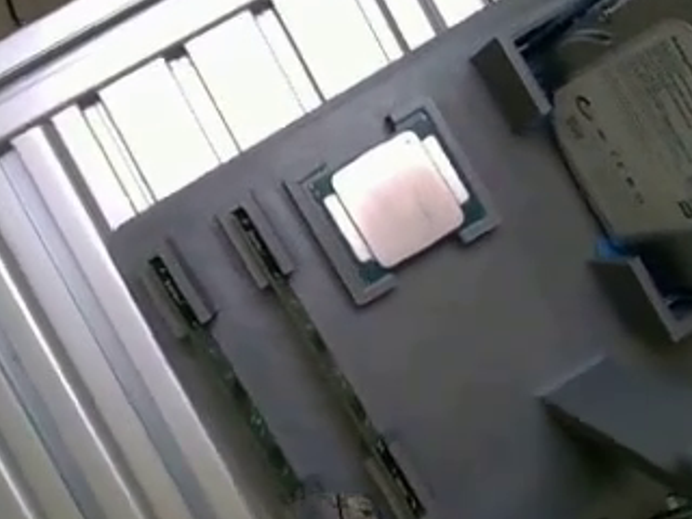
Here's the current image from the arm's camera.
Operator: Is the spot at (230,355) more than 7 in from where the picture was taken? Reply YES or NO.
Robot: YES
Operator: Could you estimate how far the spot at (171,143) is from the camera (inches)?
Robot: Depth: 13.3 in.
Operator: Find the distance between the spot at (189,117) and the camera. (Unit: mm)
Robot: Looks like 339 mm.
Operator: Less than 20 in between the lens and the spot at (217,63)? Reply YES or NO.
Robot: YES
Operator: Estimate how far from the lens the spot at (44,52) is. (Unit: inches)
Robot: Maybe 13.1 in.
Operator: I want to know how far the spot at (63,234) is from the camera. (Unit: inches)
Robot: 13.2 in or so.
